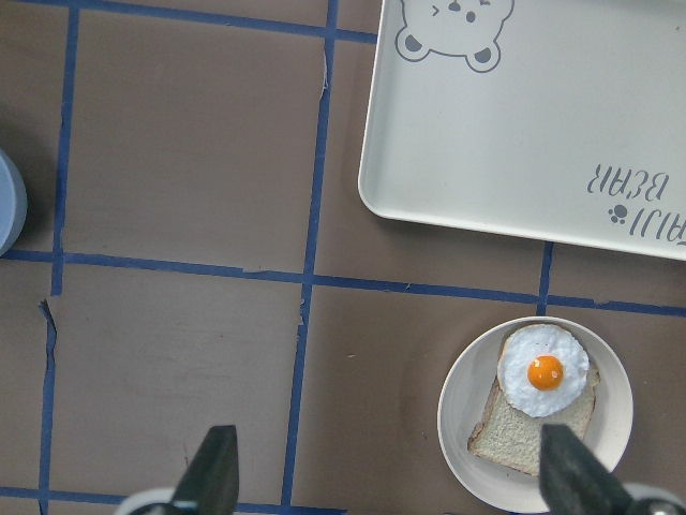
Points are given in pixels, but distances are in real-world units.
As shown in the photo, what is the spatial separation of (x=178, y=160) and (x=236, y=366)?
0.684ft

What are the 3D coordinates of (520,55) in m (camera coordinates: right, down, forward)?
(0.171, -0.201, 0.488)

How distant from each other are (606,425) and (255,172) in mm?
437

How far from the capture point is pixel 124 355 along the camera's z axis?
0.487 meters

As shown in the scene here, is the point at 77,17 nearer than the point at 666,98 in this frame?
Yes

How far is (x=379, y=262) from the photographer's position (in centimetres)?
49.6

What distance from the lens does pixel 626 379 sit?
49.1cm

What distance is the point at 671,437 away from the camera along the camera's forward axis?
1.734 ft

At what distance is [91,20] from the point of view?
46.3 cm

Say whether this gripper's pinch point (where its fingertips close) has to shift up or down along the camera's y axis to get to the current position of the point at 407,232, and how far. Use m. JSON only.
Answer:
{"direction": "up", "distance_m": 0.085}

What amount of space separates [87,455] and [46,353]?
0.358 ft

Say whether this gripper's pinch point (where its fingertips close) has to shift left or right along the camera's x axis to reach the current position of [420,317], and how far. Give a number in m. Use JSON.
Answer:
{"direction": "right", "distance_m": 0.063}

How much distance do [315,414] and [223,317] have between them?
135 mm

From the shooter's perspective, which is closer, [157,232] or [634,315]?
[157,232]

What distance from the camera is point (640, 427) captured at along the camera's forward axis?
0.525 meters

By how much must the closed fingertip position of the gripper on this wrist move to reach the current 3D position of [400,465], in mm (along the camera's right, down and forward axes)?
(44, 154, 351)

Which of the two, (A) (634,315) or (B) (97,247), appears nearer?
(B) (97,247)

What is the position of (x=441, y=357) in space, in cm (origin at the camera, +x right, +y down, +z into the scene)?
(9.7, 10.0, 50.6)

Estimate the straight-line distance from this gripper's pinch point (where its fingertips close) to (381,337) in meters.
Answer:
0.342

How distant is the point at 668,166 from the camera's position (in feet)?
1.660

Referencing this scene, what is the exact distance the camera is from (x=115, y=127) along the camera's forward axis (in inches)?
18.54

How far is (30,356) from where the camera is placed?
48.1cm

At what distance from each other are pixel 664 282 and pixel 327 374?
362mm

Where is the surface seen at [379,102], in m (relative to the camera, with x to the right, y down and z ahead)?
(0.033, -0.152, 0.482)

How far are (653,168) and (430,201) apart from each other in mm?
232
